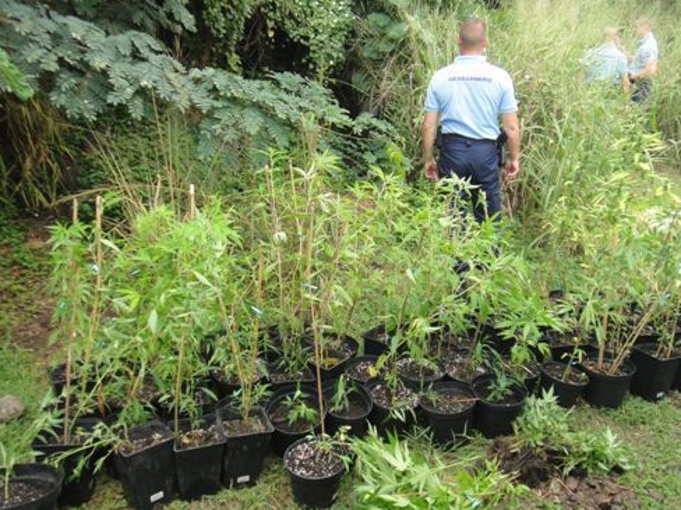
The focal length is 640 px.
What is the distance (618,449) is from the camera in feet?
9.38

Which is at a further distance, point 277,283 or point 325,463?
point 277,283

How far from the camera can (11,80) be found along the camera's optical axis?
2.47m

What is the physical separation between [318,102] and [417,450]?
2136 millimetres

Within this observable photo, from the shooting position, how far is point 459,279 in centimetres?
297

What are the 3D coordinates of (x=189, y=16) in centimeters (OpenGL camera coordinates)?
(-92, 146, -396)

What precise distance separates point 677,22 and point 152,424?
1059 centimetres

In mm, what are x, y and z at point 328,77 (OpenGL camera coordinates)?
(-114, 1793, -6451)

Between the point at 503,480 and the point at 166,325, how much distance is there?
5.04 feet

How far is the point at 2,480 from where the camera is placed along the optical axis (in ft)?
8.00

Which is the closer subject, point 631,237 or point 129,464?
point 129,464

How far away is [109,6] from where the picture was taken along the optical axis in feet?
12.9

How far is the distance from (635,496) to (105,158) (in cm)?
367

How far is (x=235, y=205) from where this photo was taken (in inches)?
174

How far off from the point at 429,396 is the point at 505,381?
39cm

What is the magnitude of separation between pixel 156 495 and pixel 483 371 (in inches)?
66.1

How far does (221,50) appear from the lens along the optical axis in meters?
5.40

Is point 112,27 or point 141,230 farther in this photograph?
point 112,27

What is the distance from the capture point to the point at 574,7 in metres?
7.37

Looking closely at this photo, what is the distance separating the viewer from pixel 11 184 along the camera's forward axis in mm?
4811

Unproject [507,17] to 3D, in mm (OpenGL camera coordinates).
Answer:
(1770, 2522, -6667)

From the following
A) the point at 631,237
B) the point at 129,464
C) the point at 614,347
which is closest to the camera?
the point at 129,464

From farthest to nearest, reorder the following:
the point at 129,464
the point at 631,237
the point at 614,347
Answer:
the point at 614,347 > the point at 631,237 > the point at 129,464
